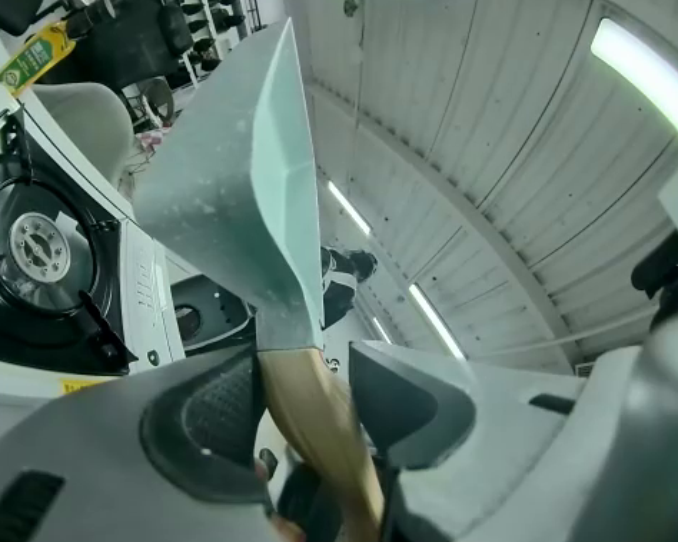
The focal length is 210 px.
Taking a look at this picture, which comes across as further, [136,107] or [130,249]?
[136,107]

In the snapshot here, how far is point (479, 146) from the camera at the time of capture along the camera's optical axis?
152.2 cm

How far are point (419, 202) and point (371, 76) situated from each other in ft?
5.344

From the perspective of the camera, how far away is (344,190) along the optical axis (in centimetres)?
422.1

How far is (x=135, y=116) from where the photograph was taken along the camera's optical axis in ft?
4.706

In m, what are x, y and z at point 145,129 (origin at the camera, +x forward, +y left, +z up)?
(1.620, 2.308, 1.664)

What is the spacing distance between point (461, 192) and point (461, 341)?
2.276 m

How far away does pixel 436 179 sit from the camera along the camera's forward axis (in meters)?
2.005

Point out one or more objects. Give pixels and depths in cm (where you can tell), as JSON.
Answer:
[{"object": "handle", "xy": [321, 429], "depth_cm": 8.2}, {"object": "pan", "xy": [252, 183]}, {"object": "bare black burner", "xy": [27, 253]}]

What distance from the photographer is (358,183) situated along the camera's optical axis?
11.748 ft

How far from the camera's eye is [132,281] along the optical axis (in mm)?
207

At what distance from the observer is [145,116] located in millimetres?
1516

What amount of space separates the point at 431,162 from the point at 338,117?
1.810 meters

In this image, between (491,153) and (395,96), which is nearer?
(491,153)

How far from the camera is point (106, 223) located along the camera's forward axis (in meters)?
0.181

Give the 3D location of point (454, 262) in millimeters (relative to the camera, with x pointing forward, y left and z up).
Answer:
(2575, -1415, 77)

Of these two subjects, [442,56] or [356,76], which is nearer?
[442,56]

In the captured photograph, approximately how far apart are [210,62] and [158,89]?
0.702 metres
